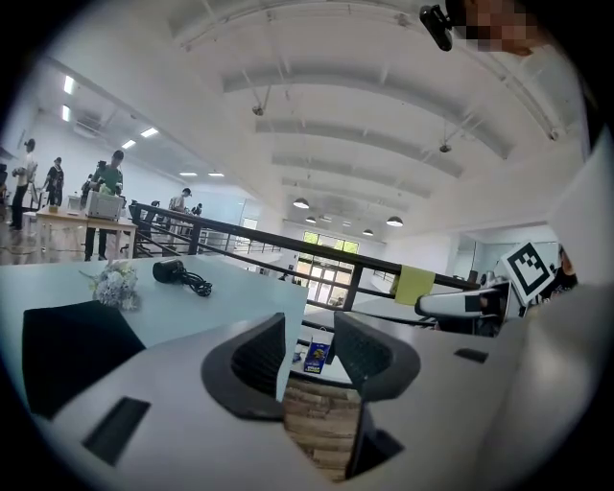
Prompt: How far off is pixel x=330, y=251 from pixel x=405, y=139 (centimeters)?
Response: about 349.2 cm

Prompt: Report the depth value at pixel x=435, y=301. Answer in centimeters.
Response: about 13.0 cm

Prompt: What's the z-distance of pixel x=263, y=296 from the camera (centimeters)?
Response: about 56.3 cm

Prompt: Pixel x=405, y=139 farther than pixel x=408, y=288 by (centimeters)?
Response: about 158.2 cm

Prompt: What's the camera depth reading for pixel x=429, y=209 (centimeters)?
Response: about 426.3 cm

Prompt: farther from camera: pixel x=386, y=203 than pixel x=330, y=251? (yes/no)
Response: yes

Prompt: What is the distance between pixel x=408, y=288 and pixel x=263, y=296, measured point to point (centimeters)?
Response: about 93.6 cm

